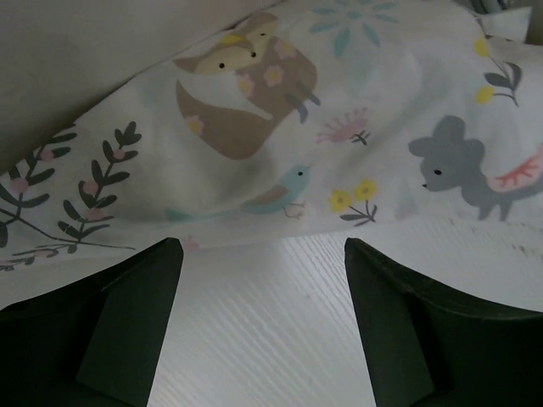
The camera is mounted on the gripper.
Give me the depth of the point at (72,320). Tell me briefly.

About 2.8 in from the camera.

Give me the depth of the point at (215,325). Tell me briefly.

About 7.8 in from the camera.

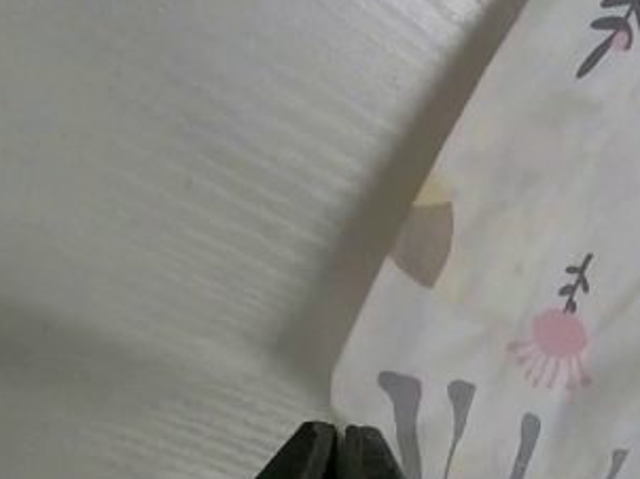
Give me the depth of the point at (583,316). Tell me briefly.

About 6.9 in from the camera.

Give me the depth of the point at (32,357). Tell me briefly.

About 5.9 in from the camera.

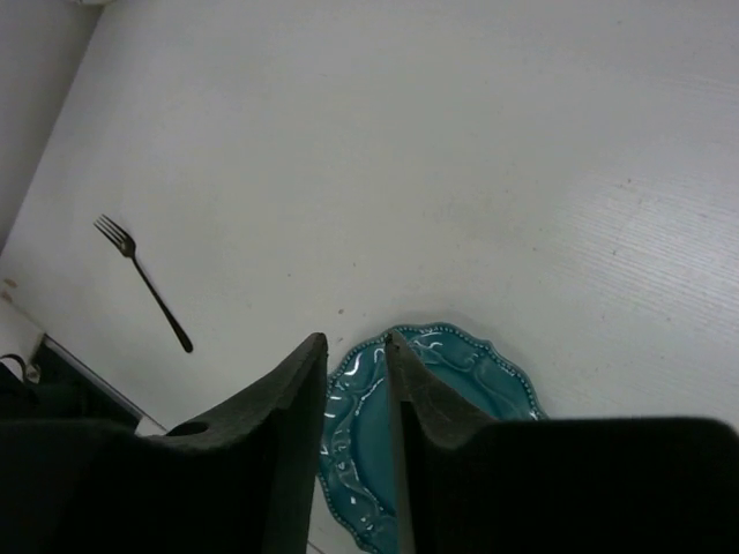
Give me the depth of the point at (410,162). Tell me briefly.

About 16.8 in from the camera.

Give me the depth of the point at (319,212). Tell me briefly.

About 18.1 in from the camera.

